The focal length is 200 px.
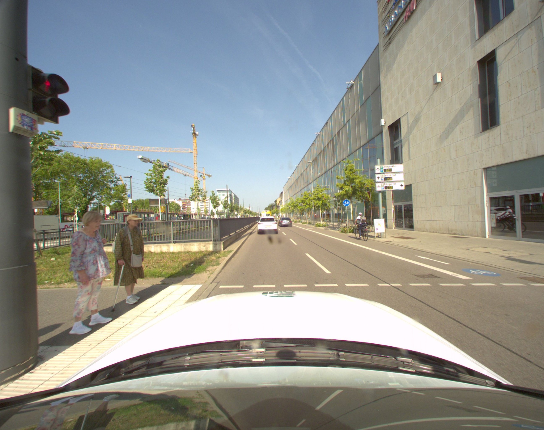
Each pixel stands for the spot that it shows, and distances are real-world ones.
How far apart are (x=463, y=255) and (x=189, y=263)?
10.0 metres

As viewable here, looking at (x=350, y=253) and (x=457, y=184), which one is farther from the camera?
(x=457, y=184)

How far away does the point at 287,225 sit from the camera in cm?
2911

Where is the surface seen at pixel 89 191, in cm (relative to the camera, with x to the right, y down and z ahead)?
(-4421, -521, 4822)

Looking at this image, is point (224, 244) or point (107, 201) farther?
point (107, 201)

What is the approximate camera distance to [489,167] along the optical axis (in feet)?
33.2

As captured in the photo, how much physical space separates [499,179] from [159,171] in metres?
21.9

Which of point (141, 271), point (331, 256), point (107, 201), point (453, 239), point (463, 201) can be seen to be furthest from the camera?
point (107, 201)

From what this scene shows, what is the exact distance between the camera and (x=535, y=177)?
8.55 metres

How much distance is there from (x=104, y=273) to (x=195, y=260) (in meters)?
4.26

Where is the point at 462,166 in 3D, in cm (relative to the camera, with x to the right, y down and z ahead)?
(1056, -266, 1154)

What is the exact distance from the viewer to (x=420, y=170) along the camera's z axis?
14.6m

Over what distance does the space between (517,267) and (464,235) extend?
671cm

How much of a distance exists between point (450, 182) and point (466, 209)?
6.10ft

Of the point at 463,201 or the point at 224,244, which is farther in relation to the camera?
the point at 463,201

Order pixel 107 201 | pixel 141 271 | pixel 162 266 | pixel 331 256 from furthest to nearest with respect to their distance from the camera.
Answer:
1. pixel 107 201
2. pixel 331 256
3. pixel 162 266
4. pixel 141 271

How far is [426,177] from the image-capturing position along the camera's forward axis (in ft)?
46.0

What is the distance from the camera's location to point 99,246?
296 cm

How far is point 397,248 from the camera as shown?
994cm

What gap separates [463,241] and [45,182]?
6457 centimetres

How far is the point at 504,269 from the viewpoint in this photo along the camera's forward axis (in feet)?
19.4

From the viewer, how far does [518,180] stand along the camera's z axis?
9082 mm

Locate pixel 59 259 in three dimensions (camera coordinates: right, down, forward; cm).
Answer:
(-839, 174, 790)
